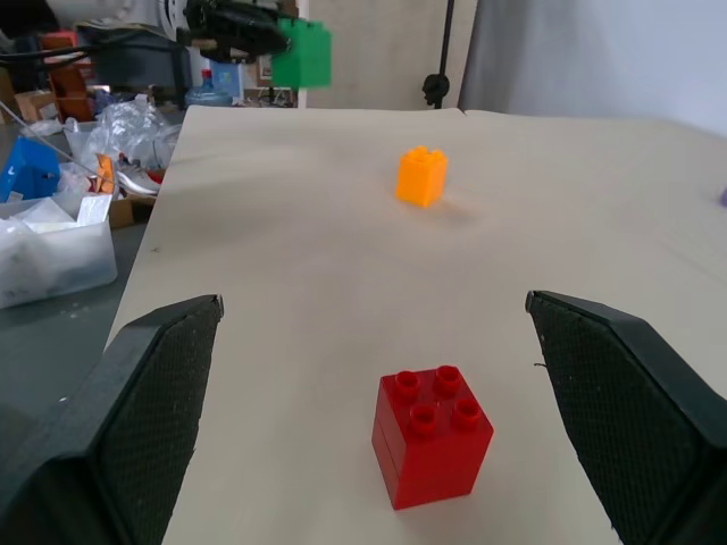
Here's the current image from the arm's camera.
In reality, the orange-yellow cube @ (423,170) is 40mm wide.
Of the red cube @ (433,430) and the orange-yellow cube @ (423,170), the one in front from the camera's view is the red cube.
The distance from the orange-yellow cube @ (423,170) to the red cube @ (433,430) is 267mm.
